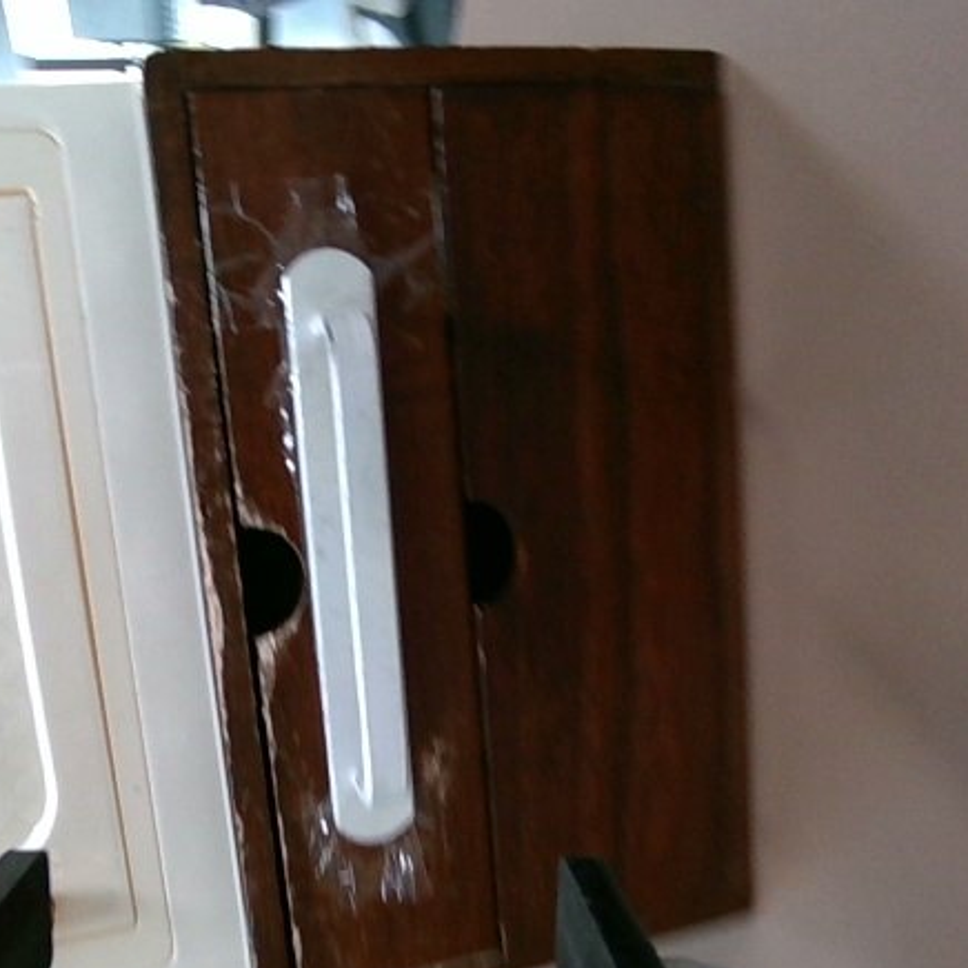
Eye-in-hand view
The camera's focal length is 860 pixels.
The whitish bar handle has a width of 0.03 m.
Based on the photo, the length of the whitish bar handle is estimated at 0.22 m.
